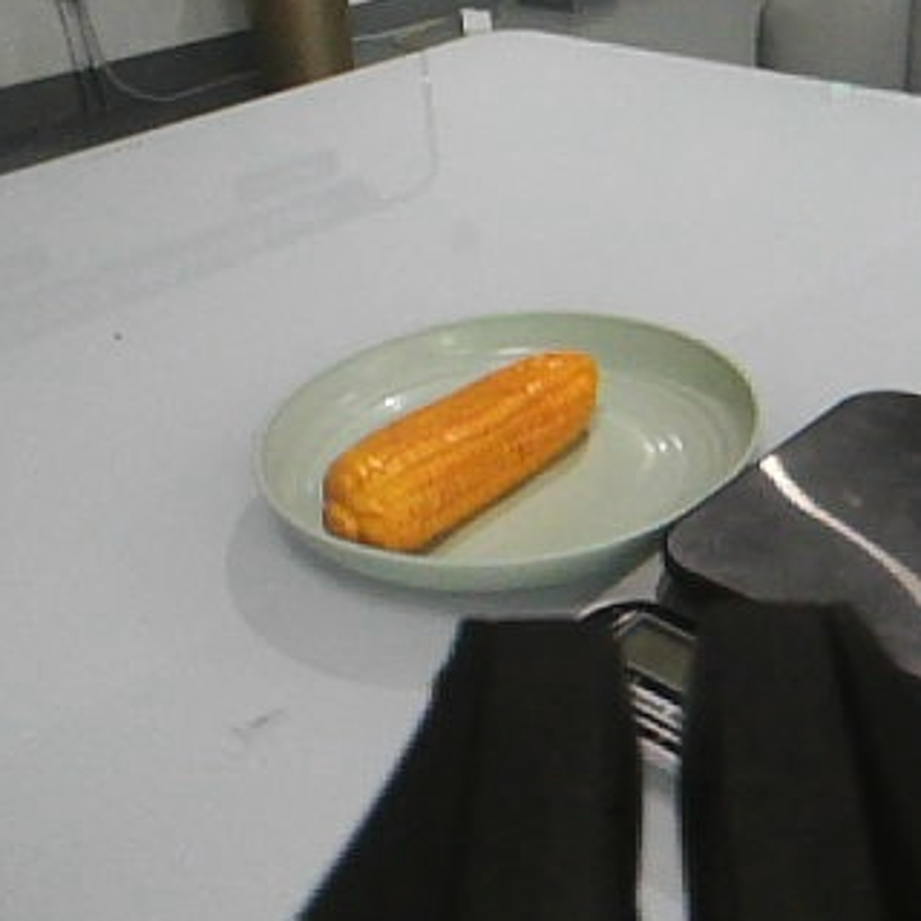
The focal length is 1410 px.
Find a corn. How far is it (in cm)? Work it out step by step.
Pixel: (436, 467)
Edge pixels: (437, 401), (491, 502)
Size in the image = √((491 − 437)² + (502 − 401)²) = 115 px
Actual size ≈ 4.3 cm
Depth = focal length × actual size / size in the image = 1410 × 4.3 / 115 = 52.7 cm
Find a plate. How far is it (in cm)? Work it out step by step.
Pixel: (672, 433)
Edge pixels: (257, 451), (749, 451)
Size in the image = 749 − 257 = 492 px
Actual size ≈ 19.1 cm
Depth = focal length × actual size / size in the image = 1410 × 19.1 / 492 = 54.7 cm
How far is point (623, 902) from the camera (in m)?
0.079
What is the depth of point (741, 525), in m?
0.466
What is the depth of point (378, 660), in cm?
47.3
